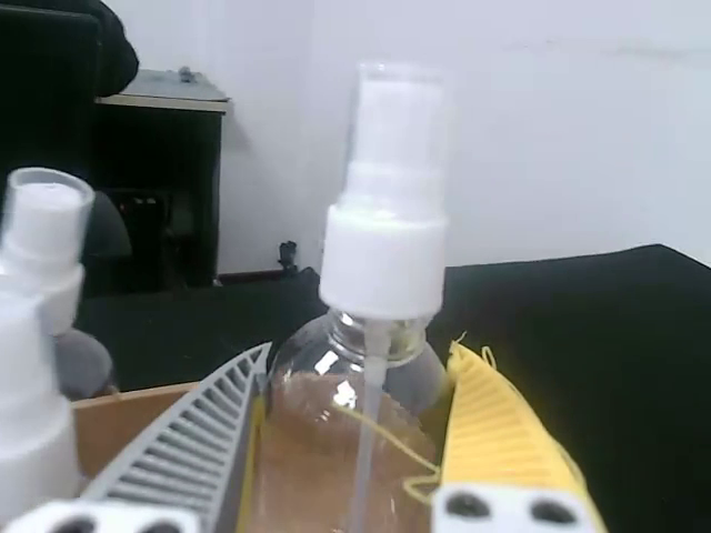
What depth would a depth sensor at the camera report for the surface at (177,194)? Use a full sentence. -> Relative to the camera, the surface at (177,194) sits at a depth of 163.9 cm.
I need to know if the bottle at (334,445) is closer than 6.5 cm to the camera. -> No.
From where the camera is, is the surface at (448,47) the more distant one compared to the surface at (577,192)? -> Yes.
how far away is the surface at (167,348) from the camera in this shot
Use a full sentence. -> The z-distance from the camera to the surface at (167,348) is 33.1 cm.
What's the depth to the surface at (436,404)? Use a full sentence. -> In this image, the depth of the surface at (436,404) is roughly 10.7 cm.
